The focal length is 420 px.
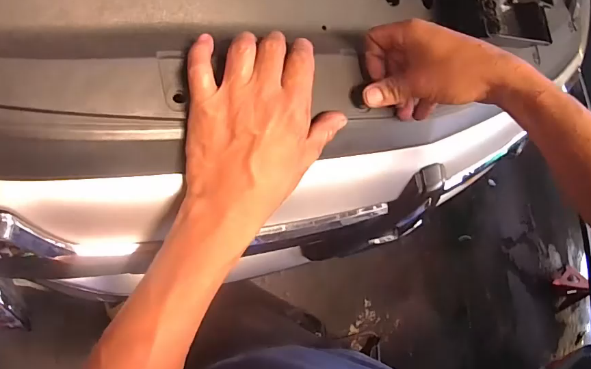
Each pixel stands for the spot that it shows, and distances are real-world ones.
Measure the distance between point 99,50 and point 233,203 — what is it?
0.141m

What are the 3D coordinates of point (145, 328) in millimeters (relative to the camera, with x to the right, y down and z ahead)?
(-99, 95, 253)

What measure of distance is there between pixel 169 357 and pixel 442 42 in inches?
12.25

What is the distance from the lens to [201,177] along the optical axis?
28.6 cm

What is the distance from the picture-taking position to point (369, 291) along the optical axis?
151.8cm

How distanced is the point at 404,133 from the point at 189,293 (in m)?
0.291

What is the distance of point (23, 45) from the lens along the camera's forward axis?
0.223 meters

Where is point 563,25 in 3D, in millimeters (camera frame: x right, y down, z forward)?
(466, -278, 582)

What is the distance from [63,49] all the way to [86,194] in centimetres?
10.3

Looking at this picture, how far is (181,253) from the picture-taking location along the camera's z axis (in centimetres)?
27.2

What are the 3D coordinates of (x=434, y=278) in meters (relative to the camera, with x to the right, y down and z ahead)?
(0.581, 0.392, 1.651)

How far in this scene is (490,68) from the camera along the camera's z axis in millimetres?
285

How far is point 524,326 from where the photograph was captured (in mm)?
1899

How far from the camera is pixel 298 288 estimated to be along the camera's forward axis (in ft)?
4.634

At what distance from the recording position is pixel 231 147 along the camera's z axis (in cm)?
27.7

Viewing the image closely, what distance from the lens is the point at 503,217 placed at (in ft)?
6.088
